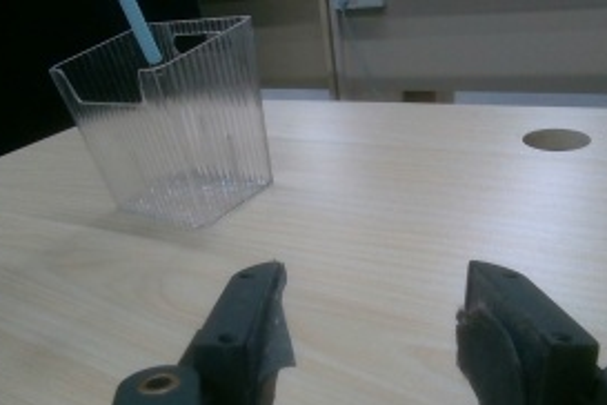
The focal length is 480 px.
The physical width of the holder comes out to 129 mm.
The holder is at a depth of 280 mm.
